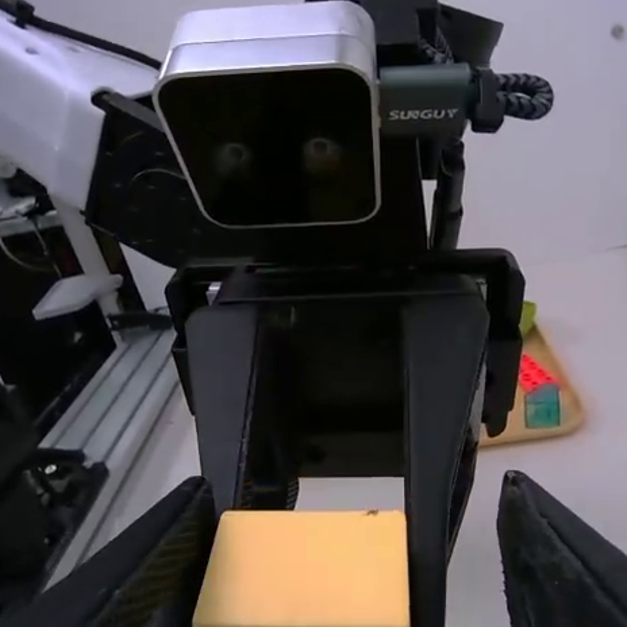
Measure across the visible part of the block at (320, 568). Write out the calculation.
Actual span ≈ 3.1 cm
Endpoints: (207, 568), (407, 568)
Span in the image = 407 − 207 = 200 px
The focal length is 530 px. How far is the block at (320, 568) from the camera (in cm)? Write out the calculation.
Depth = focal length × actual span / span in the image = 530 × 3.1 / 200 = 8.2 cm
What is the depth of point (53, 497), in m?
0.49
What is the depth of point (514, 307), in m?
0.15
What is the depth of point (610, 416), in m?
0.51
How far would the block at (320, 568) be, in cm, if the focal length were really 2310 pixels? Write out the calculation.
Depth = focal length × actual span / span in the image = 2310 × 3.1 / 200 = 35.8 cm
